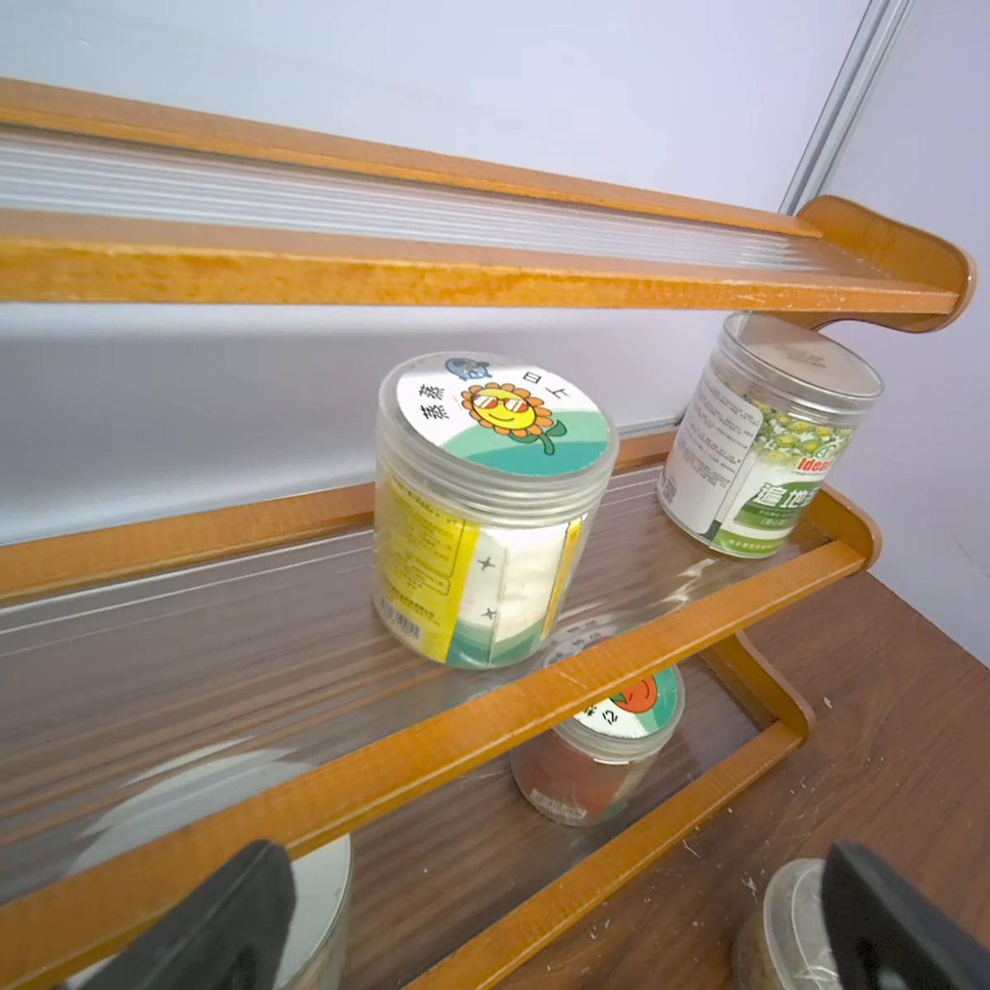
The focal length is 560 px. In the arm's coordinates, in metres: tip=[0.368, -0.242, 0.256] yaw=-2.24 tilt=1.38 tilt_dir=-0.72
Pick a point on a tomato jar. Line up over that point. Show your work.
Tomato jar: at (583, 765)
Going straight down, the gripper lands: below the picture
Error right in the picture ≈ 0.058 m
Error up in the picture ≈ 0.111 m
Picture right, in the arm's axes = (cos(yaw), sin(yaw)) = (cos(-2.24), sin(-2.24)) = (-0.620, -0.784)
Picture up, in the arm's axes = (-sin(yaw), cos(yaw)) = (0.784, -0.620)
Move = error right · picture right + error up · picture up = 0.058 · (-0.620, -0.784) + 0.111 · (0.784, -0.620) = (0.051, -0.114) m
New position = tip + move = (0.368, -0.242) + (0.051, -0.114) = (0.419, -0.356) m
Length of the move = √(0.051² + (-0.114)²) = 0.125 m
Lined up before moving (within 0.02 m)? 0.125 ≥ 0.02, so no
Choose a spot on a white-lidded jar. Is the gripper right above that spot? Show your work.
White-lidded jar: at (495, 441)
Going straight down, the gripper lands: below the picture
Error right in the picture ≈ -0.018 m
Error up in the picture ≈ 0.113 m
Picture right, in the arm's axes = (cos(yaw), sin(yaw)) = (cos(-2.24), sin(-2.24)) = (-0.620, -0.784)
Picture up, in the arm's axes = (-sin(yaw), cos(yaw)) = (0.784, -0.620)
Move = error right · picture right + error up · picture up = -0.018 · (-0.620, -0.784) + 0.113 · (0.784, -0.620) = (0.100, -0.056) m
New position = tip + move = (0.368, -0.242) + (0.100, -0.056) = (0.468, -0.298) m
Length of the move = √(0.100² + (-0.056)²) = 0.115 m
Lined up (within 0.02 m)? 0.115 ≥ 0.02, so no
